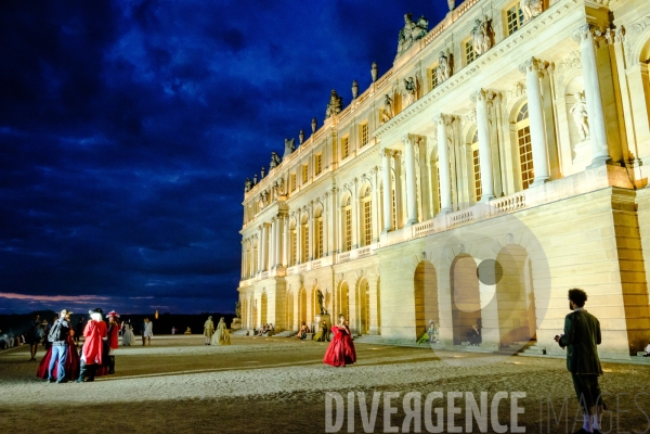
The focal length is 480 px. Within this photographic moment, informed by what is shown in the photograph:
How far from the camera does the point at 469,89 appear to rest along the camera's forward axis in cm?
2342

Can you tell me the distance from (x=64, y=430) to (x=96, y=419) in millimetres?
818

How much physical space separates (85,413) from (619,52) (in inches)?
791

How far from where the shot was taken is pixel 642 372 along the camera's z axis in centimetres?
1220

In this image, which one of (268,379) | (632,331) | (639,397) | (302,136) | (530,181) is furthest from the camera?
(302,136)

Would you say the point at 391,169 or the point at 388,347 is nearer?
the point at 388,347

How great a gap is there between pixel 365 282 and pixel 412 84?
14.7 meters

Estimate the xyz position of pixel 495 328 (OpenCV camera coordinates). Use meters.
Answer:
(7.18, 4.67, 20.17)

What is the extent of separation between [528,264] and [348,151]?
19.7 metres

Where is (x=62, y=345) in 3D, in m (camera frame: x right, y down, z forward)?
(-7.09, 3.47, 12.94)

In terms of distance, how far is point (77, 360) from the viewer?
1323 cm

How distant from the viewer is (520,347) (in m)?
19.2

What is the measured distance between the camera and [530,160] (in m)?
22.0

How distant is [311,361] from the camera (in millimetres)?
17906

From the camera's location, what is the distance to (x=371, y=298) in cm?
3322

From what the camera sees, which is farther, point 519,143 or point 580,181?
point 519,143

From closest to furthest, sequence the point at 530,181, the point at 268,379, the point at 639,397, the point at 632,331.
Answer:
1. the point at 639,397
2. the point at 268,379
3. the point at 632,331
4. the point at 530,181

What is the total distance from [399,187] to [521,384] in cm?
2050

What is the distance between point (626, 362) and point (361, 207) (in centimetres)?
2386

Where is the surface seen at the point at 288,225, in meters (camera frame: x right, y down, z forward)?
(-3.80, 0.85, 50.16)

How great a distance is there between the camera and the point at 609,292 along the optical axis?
15.5m

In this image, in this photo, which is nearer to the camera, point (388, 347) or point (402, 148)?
point (388, 347)

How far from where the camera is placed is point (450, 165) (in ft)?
84.3
